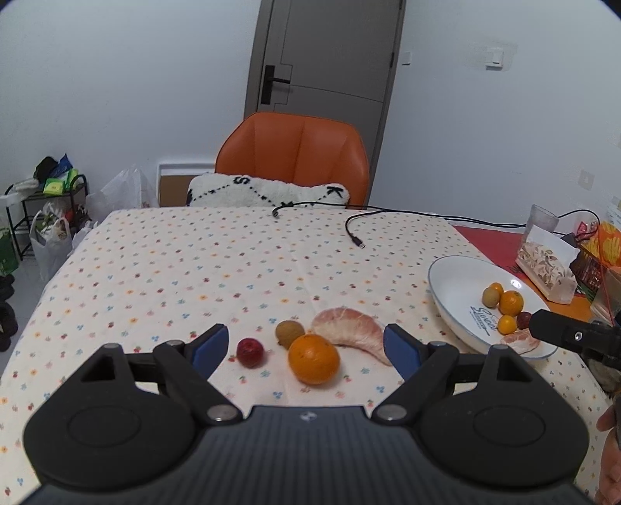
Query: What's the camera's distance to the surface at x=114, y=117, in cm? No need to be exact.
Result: 125 centimeters.
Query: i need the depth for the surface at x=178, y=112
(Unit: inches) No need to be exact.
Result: 54 inches.
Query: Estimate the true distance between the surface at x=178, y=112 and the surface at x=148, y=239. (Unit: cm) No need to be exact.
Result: 136 centimeters.
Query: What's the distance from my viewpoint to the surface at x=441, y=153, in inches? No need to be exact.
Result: 48 inches.
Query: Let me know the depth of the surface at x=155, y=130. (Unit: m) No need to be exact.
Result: 1.37 meters.
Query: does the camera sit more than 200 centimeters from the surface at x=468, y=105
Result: No.
